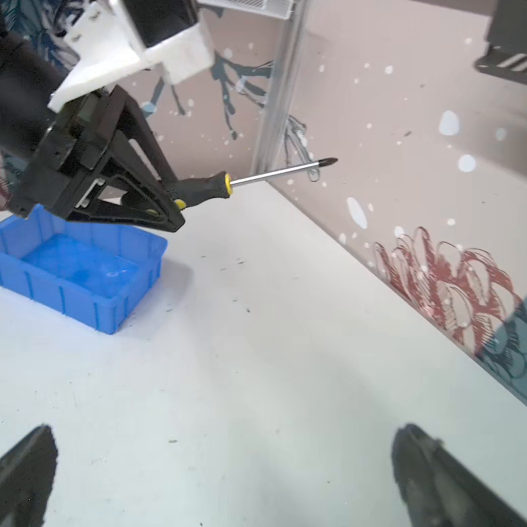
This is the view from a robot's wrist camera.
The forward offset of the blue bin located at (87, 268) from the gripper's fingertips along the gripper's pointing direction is 35.9 centimetres.
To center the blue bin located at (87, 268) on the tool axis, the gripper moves 19.2 centimetres to the left and 15.7 centimetres down.
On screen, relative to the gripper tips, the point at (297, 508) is lower.
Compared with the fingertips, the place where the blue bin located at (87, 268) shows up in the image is higher.
